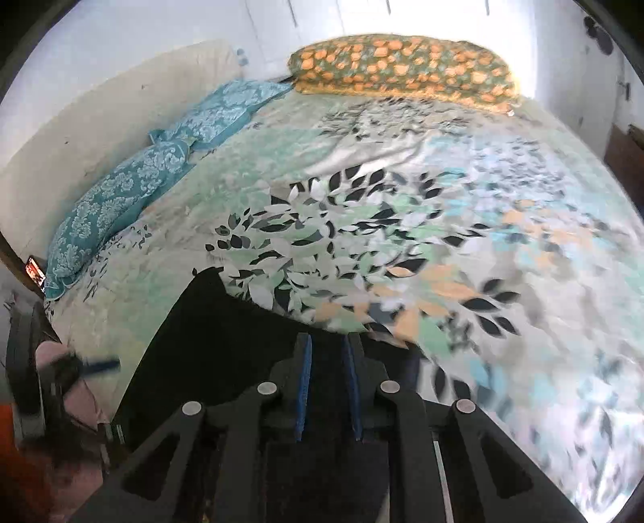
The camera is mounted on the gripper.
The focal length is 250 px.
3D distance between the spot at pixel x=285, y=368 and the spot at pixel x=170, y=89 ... 139.7 cm
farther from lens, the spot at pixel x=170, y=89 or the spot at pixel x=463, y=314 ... the spot at pixel x=170, y=89
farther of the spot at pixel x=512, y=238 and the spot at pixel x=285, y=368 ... the spot at pixel x=512, y=238
